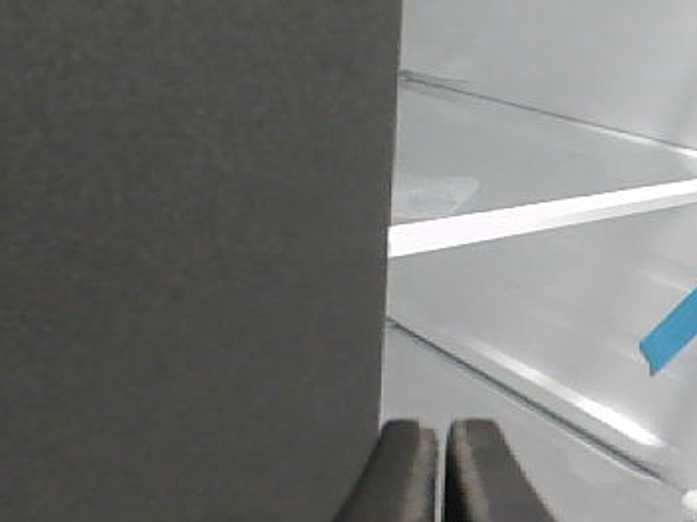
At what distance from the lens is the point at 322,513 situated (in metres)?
0.26

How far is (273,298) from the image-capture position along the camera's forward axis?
224 millimetres

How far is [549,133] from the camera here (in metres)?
0.59

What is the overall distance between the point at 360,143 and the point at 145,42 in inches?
2.22

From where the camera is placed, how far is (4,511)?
0.20m

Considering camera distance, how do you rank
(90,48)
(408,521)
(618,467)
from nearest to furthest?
(408,521)
(90,48)
(618,467)

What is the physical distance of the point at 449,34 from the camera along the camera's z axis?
0.67 m

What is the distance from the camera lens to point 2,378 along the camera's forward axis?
19.2 cm

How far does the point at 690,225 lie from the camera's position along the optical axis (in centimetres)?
52.0

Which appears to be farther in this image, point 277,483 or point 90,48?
point 277,483

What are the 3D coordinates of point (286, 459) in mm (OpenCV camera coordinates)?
(-15, 48, 242)

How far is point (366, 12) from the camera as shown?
213 millimetres

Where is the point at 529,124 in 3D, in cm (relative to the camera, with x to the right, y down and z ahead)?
(11.4, -8.7, 60.9)

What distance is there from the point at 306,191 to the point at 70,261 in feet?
0.17

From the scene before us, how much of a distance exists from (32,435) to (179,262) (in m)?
0.04

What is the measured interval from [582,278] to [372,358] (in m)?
0.37

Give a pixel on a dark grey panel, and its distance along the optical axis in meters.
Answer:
(106, 175), 0.190 meters

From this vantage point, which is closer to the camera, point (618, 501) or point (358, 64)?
point (358, 64)
